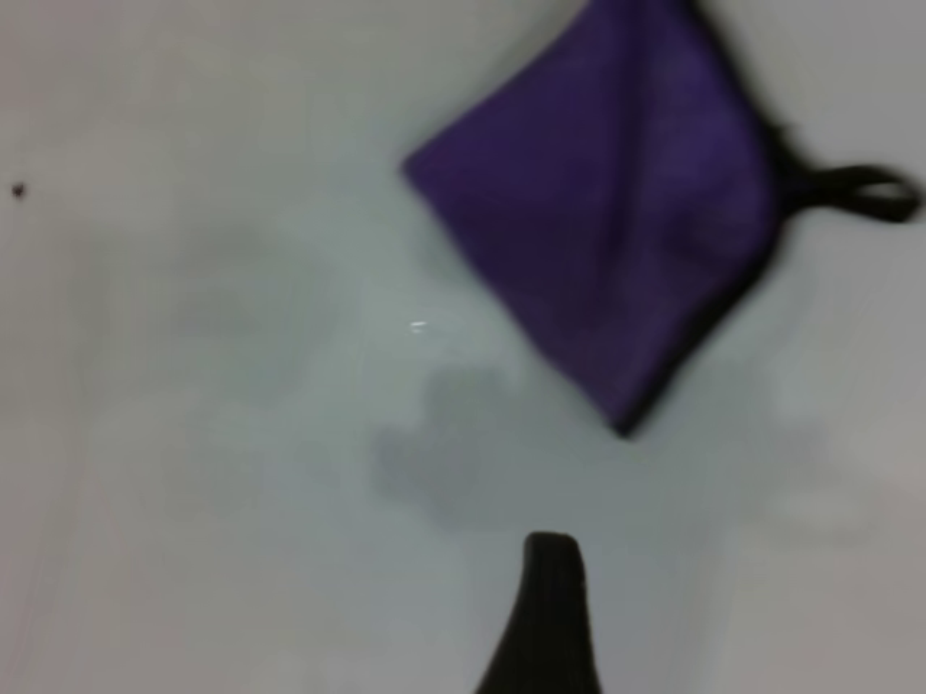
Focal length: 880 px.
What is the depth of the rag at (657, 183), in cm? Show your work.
Real size ≈ 11.2 cm
Edge pixels: (508, 307), (754, 105)
Size in pixels = √((754 - 508)² + (307 - 105)²) = 318 px
Depth = focal length × real size / size in pixels = 880 × 11.2 / 318 = 31.0 cm
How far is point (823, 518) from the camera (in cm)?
32.1
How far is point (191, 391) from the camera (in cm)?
30.9
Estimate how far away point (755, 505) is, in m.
0.320
